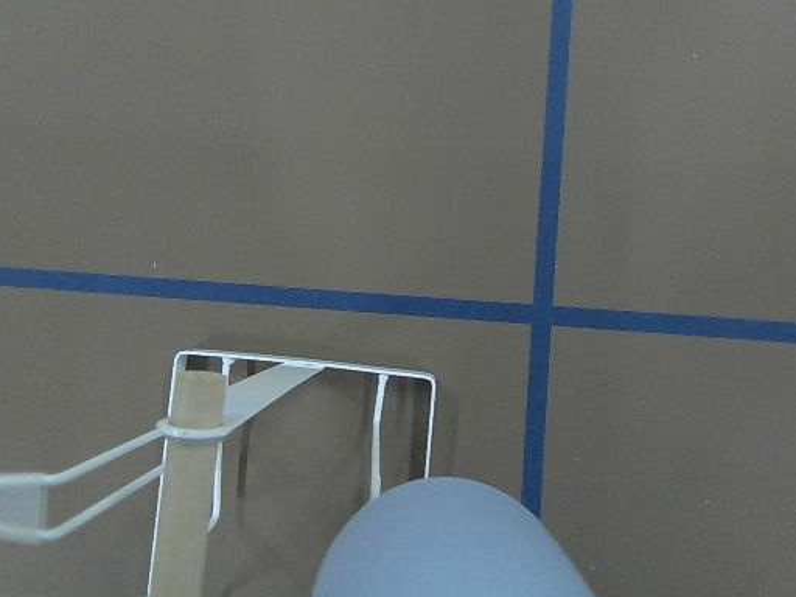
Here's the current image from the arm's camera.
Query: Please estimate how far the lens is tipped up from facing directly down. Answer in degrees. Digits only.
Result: 5
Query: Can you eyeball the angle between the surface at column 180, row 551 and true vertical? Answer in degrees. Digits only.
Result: 84
